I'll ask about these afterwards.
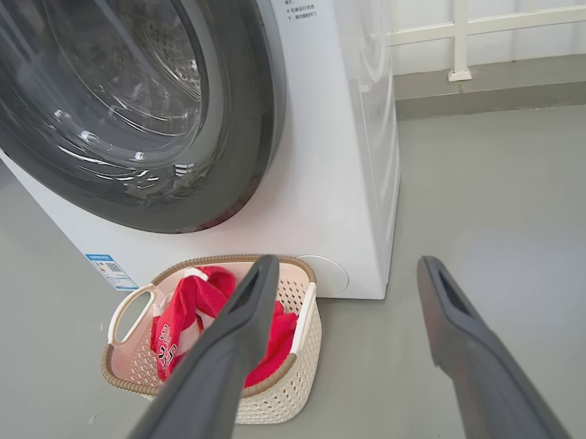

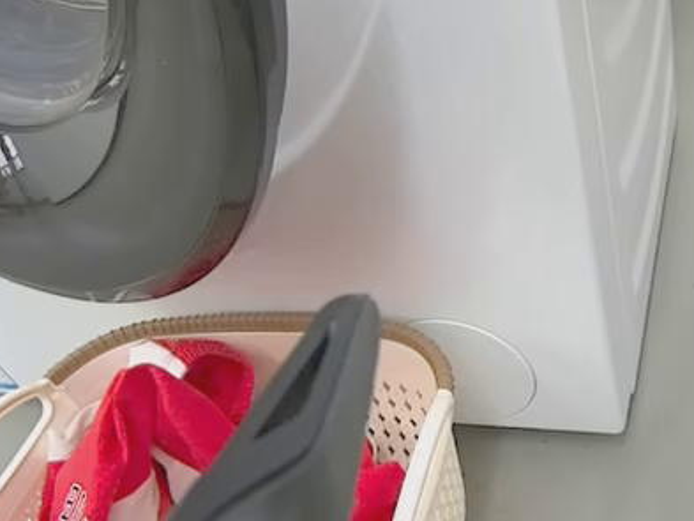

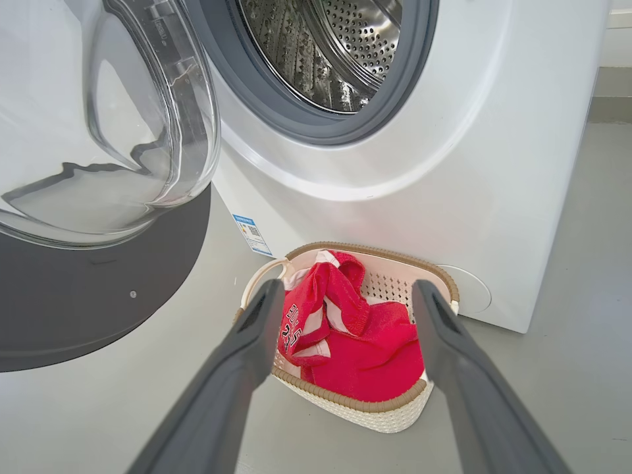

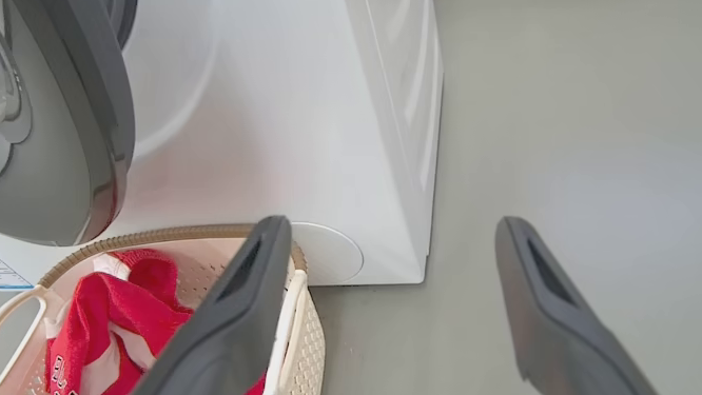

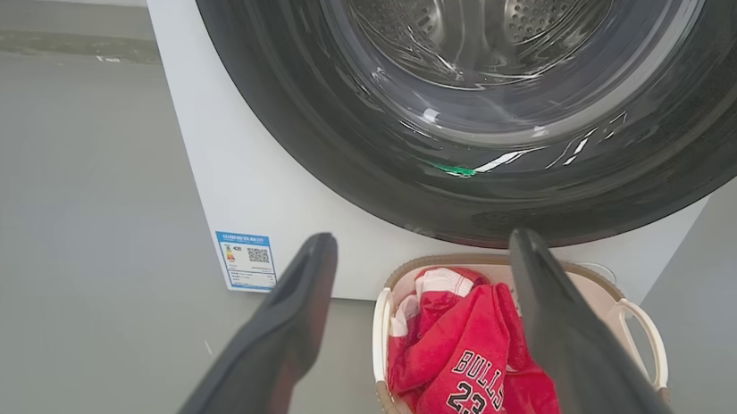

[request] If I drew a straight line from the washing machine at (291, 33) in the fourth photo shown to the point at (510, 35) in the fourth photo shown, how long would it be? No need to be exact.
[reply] Around 65cm.
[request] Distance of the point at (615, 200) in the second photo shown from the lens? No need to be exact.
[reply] Around 53cm.
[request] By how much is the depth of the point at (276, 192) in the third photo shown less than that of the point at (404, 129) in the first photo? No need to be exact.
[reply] 53cm.
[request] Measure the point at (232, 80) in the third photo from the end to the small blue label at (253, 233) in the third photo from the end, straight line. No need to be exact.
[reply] Around 34cm.
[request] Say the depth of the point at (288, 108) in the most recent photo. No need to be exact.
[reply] Around 41cm.
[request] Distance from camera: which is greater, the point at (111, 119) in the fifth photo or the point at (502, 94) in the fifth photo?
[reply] The point at (111, 119) in the fifth photo.
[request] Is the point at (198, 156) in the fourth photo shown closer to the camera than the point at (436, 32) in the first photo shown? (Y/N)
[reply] Y.
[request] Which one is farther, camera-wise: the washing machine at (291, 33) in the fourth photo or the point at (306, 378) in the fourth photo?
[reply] The point at (306, 378) in the fourth photo.
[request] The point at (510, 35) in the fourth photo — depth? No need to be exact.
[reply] Around 89cm.
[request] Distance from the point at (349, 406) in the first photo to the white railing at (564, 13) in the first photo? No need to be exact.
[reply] Around 126cm.
